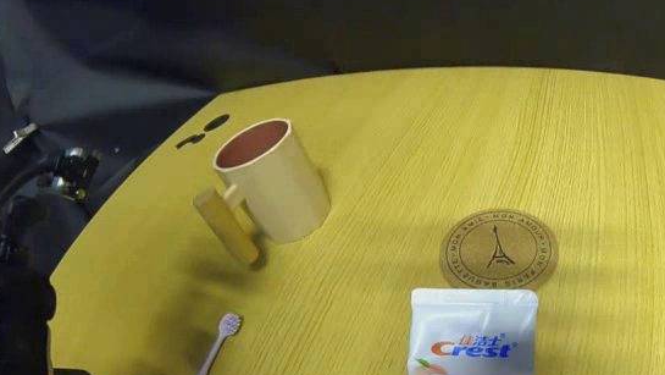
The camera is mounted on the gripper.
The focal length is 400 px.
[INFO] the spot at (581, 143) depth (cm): 35
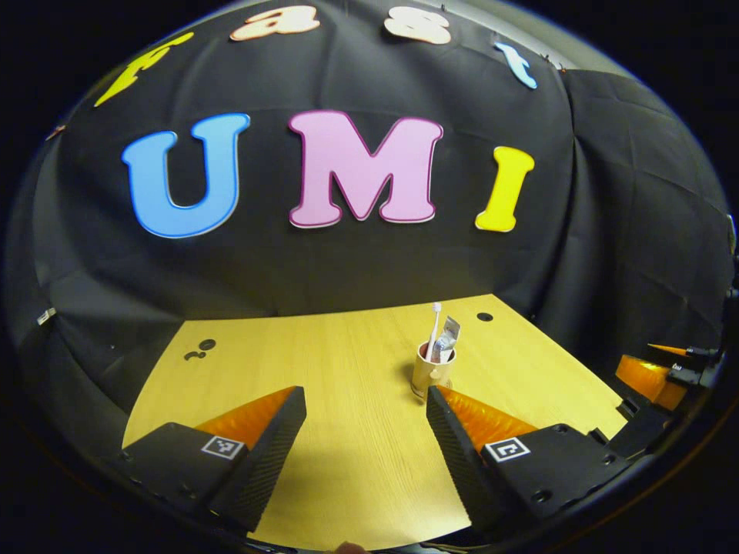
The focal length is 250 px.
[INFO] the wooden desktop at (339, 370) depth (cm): 52
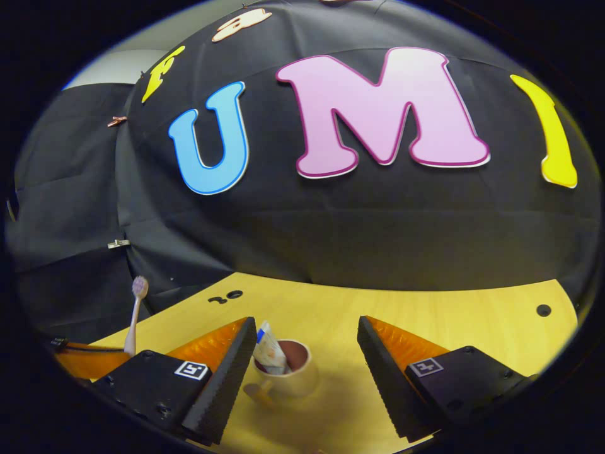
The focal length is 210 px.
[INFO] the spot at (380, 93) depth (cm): 27
